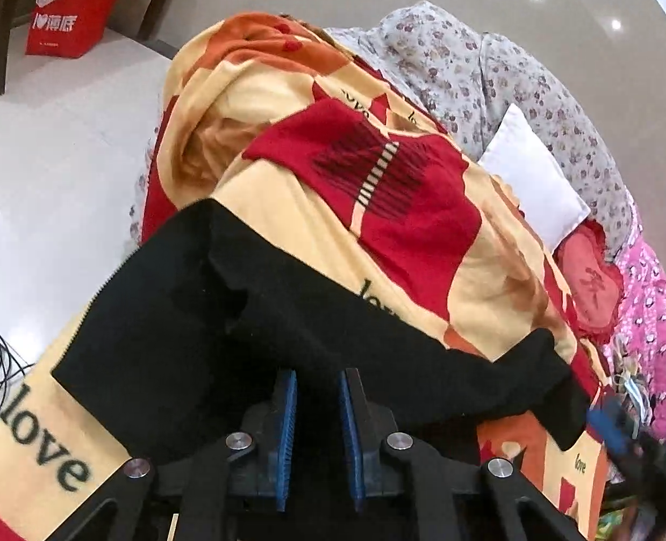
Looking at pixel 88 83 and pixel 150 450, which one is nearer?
pixel 150 450

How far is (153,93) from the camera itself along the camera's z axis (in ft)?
3.21

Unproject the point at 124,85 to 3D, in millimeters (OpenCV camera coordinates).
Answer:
(-758, -720, 916)

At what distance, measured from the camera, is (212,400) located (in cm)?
13.0

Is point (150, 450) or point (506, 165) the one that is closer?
point (150, 450)

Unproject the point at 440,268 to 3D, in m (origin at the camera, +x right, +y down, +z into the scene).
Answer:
(0.113, -0.004, 0.336)

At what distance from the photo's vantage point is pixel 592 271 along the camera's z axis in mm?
835

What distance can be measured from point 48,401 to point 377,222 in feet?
0.96

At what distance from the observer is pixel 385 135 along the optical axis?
32.7cm

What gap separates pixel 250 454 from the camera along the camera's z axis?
0.07 meters

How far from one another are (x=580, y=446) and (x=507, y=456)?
294mm

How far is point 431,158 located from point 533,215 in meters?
0.60

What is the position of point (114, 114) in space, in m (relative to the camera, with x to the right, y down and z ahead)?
(-0.707, -0.540, 0.832)

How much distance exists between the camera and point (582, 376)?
38.6 centimetres

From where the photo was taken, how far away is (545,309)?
0.36 metres

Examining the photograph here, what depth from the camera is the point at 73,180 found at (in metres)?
0.66

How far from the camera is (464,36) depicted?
71.2cm

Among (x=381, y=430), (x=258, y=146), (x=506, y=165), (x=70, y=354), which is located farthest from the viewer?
(x=506, y=165)

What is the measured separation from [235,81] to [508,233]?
1.379ft

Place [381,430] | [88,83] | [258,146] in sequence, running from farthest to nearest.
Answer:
1. [88,83]
2. [258,146]
3. [381,430]

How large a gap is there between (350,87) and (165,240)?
428 mm

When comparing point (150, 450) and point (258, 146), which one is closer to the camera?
point (150, 450)

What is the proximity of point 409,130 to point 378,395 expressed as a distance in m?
0.42
